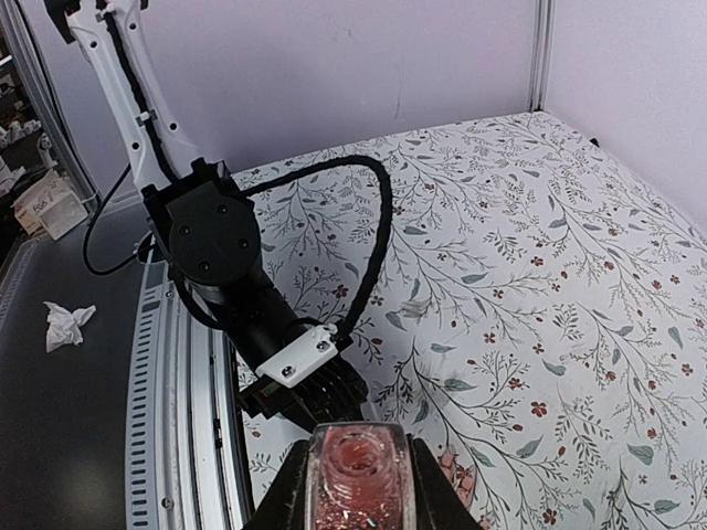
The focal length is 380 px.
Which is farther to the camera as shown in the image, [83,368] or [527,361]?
[83,368]

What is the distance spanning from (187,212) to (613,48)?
754 mm

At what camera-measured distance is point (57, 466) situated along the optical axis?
297 millimetres

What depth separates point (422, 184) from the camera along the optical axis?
1.885 ft

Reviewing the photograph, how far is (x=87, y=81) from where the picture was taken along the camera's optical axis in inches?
20.08

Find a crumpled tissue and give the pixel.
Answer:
(66, 322)

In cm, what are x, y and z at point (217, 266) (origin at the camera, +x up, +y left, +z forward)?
(-0.2, 8.0, 21.0)

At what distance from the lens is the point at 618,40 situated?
489 millimetres

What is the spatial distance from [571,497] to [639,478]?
74 millimetres

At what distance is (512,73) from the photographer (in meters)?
0.734

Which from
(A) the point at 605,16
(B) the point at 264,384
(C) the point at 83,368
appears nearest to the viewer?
(B) the point at 264,384

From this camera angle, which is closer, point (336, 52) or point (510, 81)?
point (336, 52)

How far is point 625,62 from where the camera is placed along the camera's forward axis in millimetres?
496

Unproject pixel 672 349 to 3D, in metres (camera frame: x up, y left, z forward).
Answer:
(-0.100, -0.365, 0.318)

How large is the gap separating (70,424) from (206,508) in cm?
22.0

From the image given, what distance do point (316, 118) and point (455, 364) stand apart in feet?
1.828

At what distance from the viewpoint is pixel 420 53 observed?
66.6cm

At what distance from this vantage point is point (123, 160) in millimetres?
638
